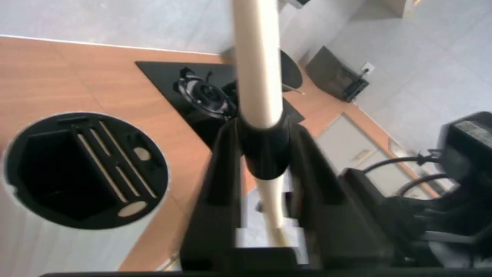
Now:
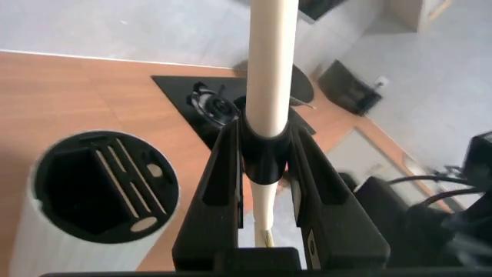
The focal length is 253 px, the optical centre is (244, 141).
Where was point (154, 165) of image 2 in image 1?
[141, 148]
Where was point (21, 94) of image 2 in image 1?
out of view
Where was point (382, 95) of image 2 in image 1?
[369, 82]
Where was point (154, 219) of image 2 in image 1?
[144, 204]
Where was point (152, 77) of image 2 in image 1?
[136, 63]
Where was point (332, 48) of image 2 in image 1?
[319, 34]
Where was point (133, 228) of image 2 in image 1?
[121, 213]
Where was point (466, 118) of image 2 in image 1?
[448, 102]
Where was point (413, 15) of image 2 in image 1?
[398, 0]
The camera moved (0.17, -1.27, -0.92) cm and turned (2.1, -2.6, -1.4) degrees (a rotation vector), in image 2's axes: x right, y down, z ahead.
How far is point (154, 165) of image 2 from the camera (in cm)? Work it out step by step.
In image 1: (141, 148)
Lens distortion: small
With the camera's turn undone = (141, 148) rotated by (-2.1, 2.6, 1.4) degrees = (154, 155)
Parallax in y = 155 − 165 = -10 px
Pixels from centre = 155 − 141 = 14 px
Depth = (focal length × move down − pixels from centre × move ahead) ÷ parallax = (253 × (-1.27) − 14 × (-0.92)) ÷ (-10) = (-321.31 − (-12.88)) ÷ (-10) = -308.43 ÷ (-10) = 30.8 cm
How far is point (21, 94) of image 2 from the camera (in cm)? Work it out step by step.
In image 1: out of view, so can't triangulate
Depth ≈ 44.9 cm
